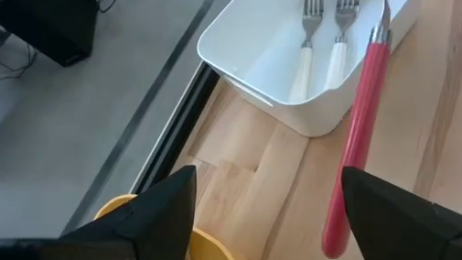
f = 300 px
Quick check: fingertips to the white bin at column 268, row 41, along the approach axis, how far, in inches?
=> 10.2 inches.
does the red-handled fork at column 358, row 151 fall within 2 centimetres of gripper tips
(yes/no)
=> no
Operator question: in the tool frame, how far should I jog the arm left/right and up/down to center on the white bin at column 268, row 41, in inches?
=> 0.7 inches right, 1.2 inches up.
